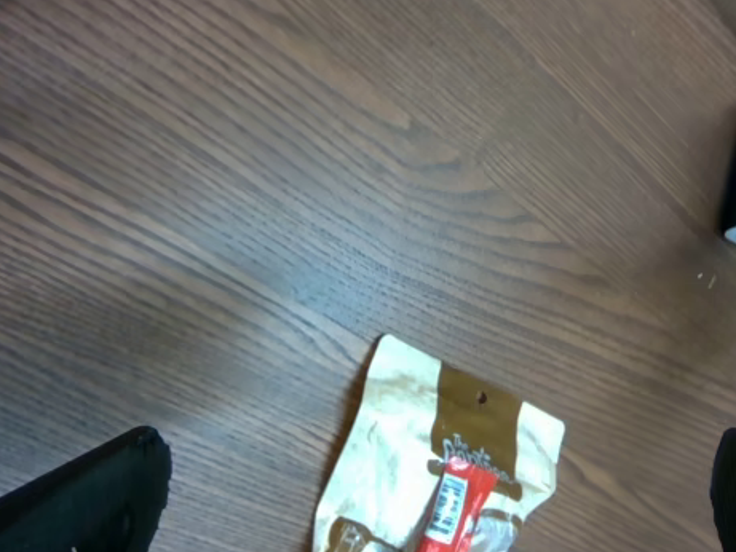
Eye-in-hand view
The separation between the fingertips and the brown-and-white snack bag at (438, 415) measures 201 mm.
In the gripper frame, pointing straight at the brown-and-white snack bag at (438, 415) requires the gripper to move down.
